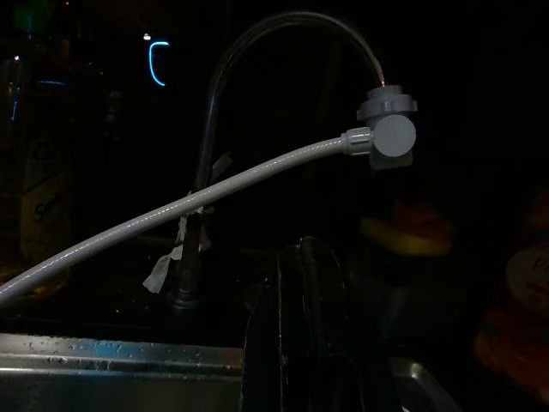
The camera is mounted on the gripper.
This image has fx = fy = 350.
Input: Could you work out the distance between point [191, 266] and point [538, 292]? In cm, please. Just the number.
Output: 32
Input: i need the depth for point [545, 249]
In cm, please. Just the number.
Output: 32
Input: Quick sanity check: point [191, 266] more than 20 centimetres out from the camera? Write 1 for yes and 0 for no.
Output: 1
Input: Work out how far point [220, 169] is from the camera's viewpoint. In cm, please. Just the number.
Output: 36
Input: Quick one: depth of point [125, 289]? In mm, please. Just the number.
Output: 375
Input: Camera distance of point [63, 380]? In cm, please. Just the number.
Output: 30
